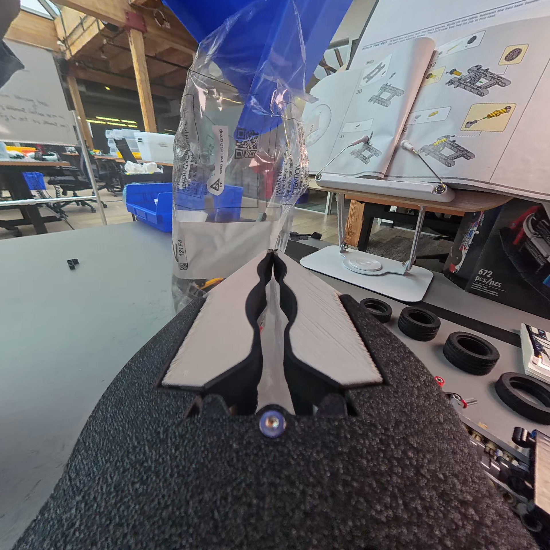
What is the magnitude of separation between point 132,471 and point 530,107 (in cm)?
43.6

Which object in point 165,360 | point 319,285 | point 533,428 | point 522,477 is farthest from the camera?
point 533,428

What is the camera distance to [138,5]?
13.360 feet

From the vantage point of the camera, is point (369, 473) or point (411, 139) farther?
point (411, 139)

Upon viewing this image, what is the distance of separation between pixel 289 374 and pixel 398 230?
393.6 cm

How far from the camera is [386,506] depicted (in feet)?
0.133

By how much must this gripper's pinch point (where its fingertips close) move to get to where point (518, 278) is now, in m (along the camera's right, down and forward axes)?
(0.360, 0.019, 0.188)

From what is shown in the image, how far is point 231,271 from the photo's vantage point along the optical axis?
160mm

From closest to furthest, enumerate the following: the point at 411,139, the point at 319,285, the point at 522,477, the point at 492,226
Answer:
the point at 319,285, the point at 522,477, the point at 411,139, the point at 492,226

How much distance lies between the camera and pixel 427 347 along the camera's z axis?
0.271 m

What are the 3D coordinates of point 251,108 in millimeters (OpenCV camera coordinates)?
(-14, -99, 138)

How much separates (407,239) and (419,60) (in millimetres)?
3180

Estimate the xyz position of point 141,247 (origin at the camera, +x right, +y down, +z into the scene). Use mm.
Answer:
(-299, -61, 517)

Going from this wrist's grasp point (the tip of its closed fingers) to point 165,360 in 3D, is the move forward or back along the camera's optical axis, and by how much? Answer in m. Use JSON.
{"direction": "back", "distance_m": 0.083}

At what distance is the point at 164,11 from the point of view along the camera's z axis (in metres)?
4.385

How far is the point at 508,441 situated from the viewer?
7.09 inches

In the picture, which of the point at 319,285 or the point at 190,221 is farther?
the point at 190,221

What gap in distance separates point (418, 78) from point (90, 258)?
62.9 cm

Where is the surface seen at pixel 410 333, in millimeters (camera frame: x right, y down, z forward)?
(166, 71, 282)

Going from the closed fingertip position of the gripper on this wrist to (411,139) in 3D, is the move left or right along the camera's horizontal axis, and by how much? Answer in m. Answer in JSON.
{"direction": "right", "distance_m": 0.192}

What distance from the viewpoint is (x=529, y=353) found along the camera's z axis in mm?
246

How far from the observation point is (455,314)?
1.099 ft

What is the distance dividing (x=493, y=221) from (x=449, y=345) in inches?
9.34

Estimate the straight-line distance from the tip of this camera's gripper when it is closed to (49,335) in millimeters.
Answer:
291

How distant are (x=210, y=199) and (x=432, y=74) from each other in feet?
1.266

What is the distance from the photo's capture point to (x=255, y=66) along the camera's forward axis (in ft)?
0.429

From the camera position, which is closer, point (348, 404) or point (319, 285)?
point (348, 404)
